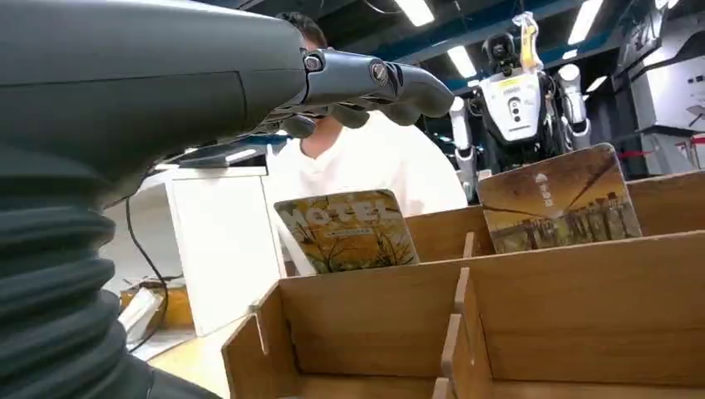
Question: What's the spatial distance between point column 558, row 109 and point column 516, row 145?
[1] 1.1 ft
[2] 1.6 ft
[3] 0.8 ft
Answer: 3

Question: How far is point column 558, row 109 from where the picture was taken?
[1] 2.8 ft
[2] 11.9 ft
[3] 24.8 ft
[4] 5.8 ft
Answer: 4

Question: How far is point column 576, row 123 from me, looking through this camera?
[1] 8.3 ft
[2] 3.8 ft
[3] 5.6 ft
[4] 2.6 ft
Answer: 3

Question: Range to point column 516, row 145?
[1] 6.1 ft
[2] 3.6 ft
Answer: 1

